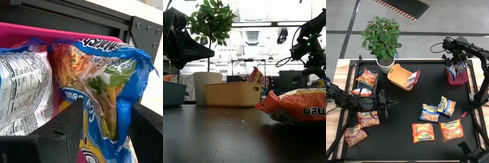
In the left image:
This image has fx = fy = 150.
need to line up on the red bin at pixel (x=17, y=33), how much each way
Left: 2.9 inches; up: 2.0 inches
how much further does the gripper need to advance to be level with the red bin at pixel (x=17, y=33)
1.2 inches
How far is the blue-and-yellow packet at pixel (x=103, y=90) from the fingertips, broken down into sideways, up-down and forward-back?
Left: 0.2 inches; up: 0.6 inches; back: 0.3 inches
